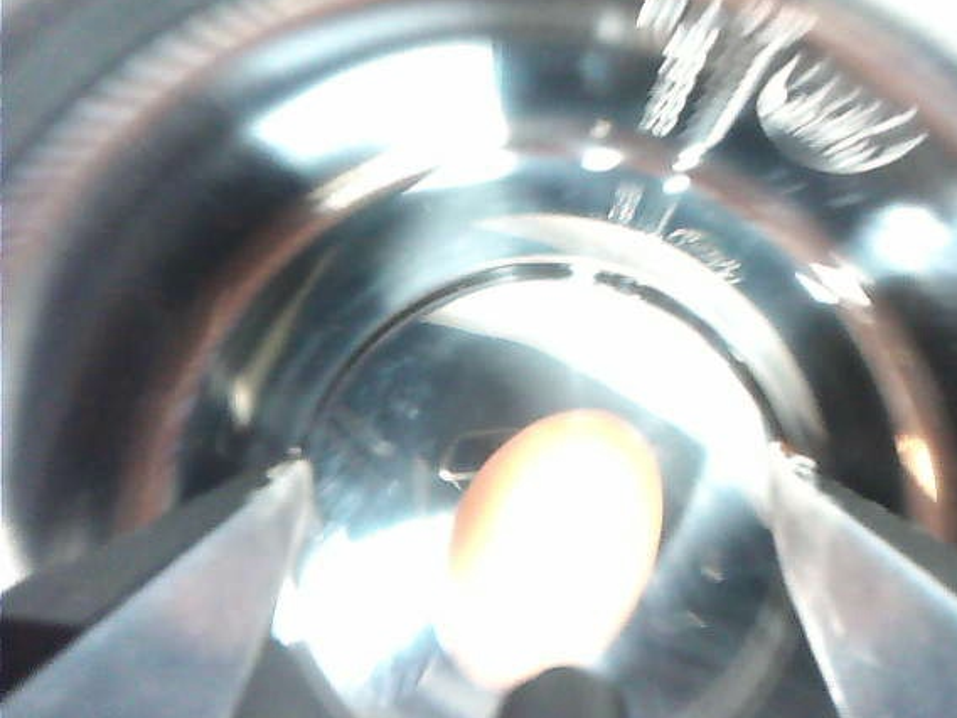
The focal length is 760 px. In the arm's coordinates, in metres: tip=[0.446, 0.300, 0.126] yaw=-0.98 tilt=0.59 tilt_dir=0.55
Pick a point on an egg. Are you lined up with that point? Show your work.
Egg: at (560, 516)
Spot straight below the gripper: (546, 475)
Error right in the image ≈ 0.003 m
Error up in the image ≈ -0.008 m
Image right, in the arm's axes = (cos(yaw), sin(yaw)) = (cos(-0.98), sin(-0.98)) = (0.557, -0.830)
Image up, in the arm's axes = (-sin(yaw), cos(yaw)) = (0.830, 0.557)
Move = error right · image right + error up · image up = 0.003 · (0.557, -0.830) + (-0.008) · (0.830, 0.557) = (-0.005, -0.007) m
Goal = tip + move = (0.446, 0.300) + (-0.005, -0.007) = (0.441, 0.293) m
Length of the move = √((-0.005)² + (-0.007)²) = 0.009 m
Lined up (within 0.02 m)? 0.009 < 0.02, so yes
